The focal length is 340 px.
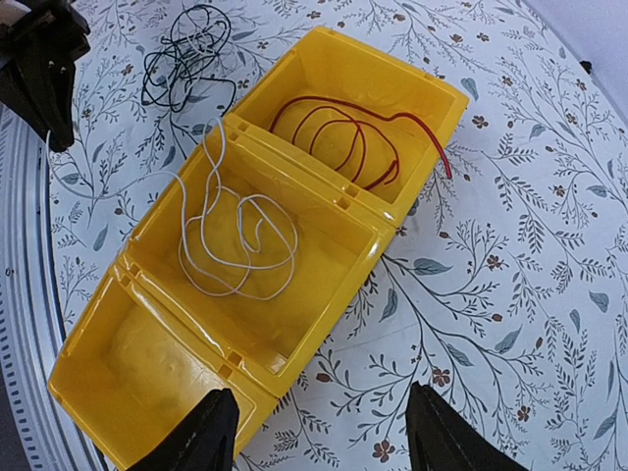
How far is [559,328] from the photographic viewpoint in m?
0.238

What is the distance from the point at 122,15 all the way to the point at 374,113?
451 mm

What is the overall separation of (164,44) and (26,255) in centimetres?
31.6

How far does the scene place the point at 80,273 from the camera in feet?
0.922

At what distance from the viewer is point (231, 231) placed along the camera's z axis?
0.278 meters

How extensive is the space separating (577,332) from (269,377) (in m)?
0.275

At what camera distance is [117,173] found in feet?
1.012

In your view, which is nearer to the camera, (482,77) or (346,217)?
(346,217)

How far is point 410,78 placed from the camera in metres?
0.226

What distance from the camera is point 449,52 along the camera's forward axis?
0.325 metres

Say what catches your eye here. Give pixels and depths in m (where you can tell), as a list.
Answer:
- black cable (186,59)
- table (510,245): 0.262 m

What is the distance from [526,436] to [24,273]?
21.44 inches

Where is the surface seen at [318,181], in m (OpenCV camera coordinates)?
(0.002, -0.032, 0.203)

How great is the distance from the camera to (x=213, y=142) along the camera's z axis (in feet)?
0.787

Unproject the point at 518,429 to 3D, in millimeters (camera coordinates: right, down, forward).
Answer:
(175, 169, 217)

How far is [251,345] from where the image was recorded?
0.678ft

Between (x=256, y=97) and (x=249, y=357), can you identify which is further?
(x=256, y=97)

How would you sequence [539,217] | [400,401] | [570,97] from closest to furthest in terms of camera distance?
[400,401] < [539,217] < [570,97]
